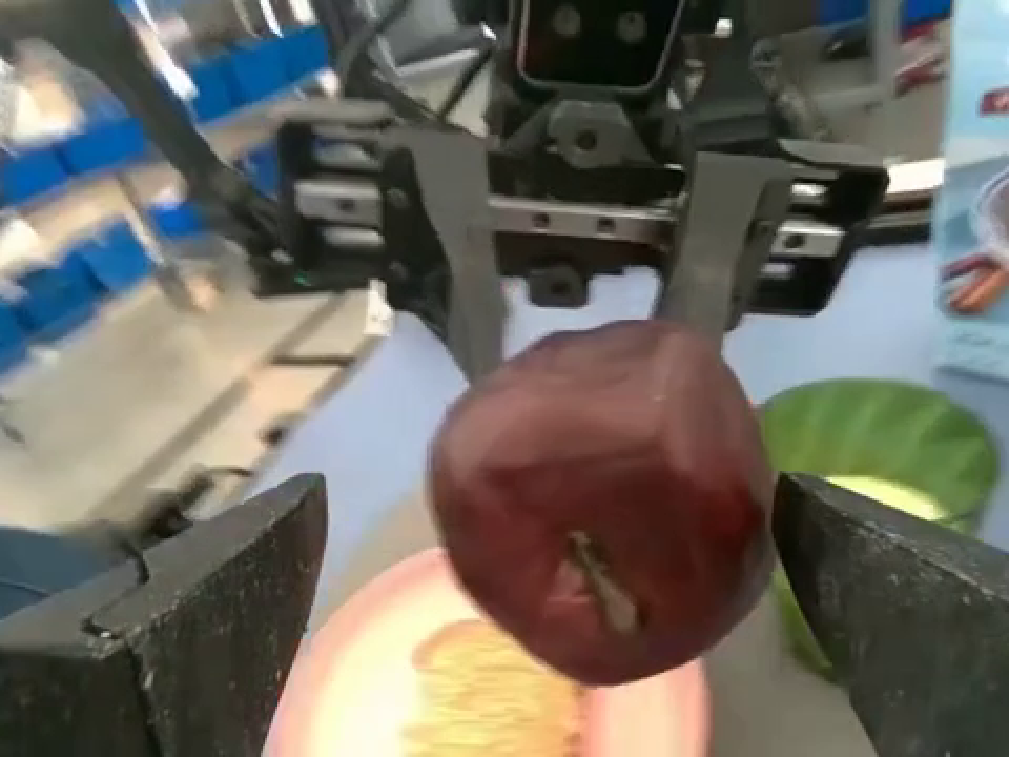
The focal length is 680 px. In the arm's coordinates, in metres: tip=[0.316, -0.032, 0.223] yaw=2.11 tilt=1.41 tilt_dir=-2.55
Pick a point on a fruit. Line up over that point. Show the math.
Fruit: at (606, 505)
Spot straight below the gripper: (546, 499)
Offset right in the image ≈ 0.009 m
Offset up in the image ≈ -0.007 m
Image right, in the arm's axes = (cos(yaw), sin(yaw)) = (cos(2.11), sin(2.11)) = (-0.513, 0.858)
Image up, in the arm's axes = (-sin(yaw), cos(yaw)) = (-0.858, -0.513)
Move = offset right * image right + offset up * image up = 0.009 * (-0.513, 0.858) + (-0.007) * (-0.858, -0.513) = (0.001, 0.011) m
New position = tip + move = (0.316, -0.032) + (0.001, 0.011) = (0.317, -0.021) m
Length of the move = sqrt(0.001^2 + 0.011^2) = 0.011 m
Lined up before the move (within 0.02 m)? 0.011 < 0.02, so yes
